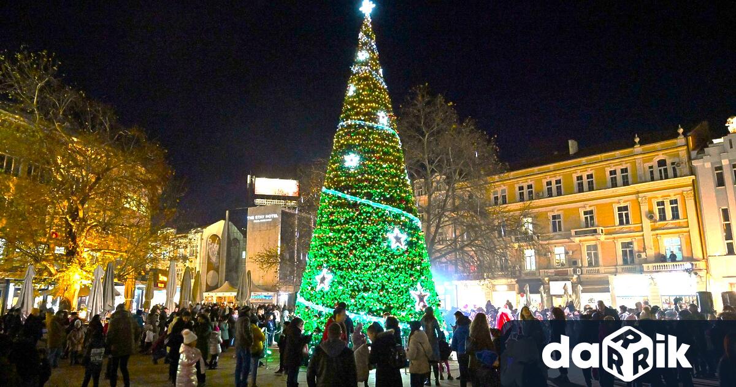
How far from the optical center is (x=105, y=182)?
21.1 metres

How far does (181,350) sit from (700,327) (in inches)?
327

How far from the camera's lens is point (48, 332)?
40.4ft

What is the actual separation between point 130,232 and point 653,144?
3726 cm

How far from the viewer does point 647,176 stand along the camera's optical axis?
3769 centimetres

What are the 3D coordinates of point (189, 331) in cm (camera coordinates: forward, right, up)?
(782, -295, -227)

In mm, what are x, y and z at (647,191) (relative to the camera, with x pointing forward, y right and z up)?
(37344, 22069, 169)

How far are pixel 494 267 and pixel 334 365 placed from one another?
2011cm

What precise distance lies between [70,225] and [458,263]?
59.5 feet

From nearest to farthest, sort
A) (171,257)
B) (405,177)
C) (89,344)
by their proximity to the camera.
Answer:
(89,344) < (405,177) < (171,257)

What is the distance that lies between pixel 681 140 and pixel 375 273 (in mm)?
33238

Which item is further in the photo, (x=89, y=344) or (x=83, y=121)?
(x=83, y=121)

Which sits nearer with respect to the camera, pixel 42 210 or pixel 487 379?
pixel 487 379

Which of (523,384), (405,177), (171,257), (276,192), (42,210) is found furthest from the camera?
(276,192)

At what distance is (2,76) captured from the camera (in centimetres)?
1938

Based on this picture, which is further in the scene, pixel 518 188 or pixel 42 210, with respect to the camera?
pixel 518 188

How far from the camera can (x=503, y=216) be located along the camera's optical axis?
23562 millimetres

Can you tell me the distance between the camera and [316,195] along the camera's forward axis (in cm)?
2542

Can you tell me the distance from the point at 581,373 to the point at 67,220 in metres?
20.6

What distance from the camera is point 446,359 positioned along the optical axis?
1064cm

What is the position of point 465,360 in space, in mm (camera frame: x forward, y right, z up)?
(8953, 1837, -3158)

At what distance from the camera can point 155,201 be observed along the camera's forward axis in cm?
2289

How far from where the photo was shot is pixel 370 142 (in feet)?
46.5
